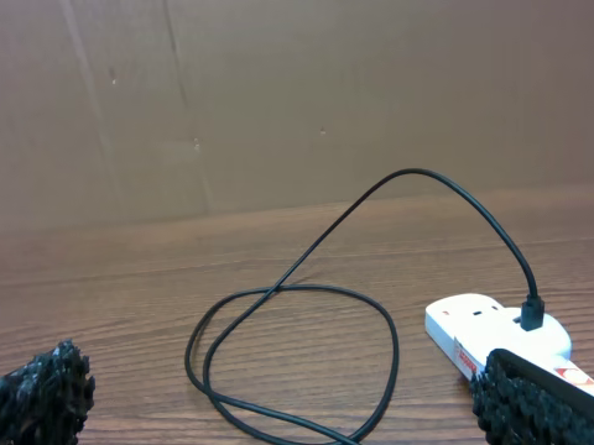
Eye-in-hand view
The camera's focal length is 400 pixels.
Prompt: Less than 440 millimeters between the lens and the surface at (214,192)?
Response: nope

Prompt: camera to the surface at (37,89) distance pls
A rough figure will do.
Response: roughly 576 millimeters

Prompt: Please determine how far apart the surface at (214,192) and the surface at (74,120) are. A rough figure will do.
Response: roughly 233 millimeters

